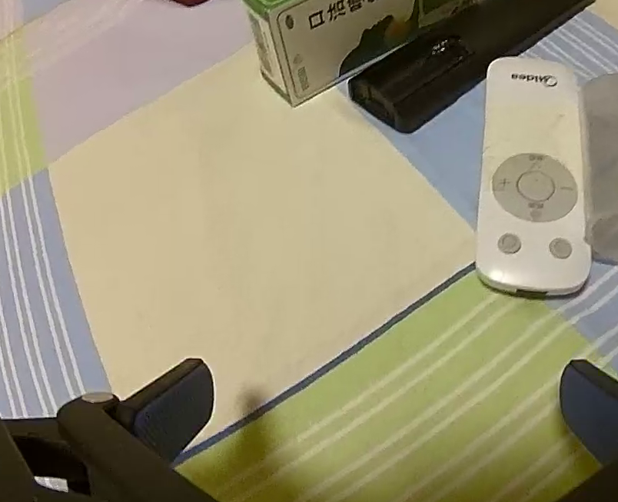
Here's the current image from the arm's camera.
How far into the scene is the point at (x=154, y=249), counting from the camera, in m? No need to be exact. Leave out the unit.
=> 0.22
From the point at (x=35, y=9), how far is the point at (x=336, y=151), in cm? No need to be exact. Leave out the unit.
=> 28
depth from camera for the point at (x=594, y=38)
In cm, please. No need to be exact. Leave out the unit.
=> 24
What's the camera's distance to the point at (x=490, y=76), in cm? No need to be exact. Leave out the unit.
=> 22
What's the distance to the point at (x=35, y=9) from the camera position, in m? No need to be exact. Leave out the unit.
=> 0.36
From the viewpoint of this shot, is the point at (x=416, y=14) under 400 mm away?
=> yes
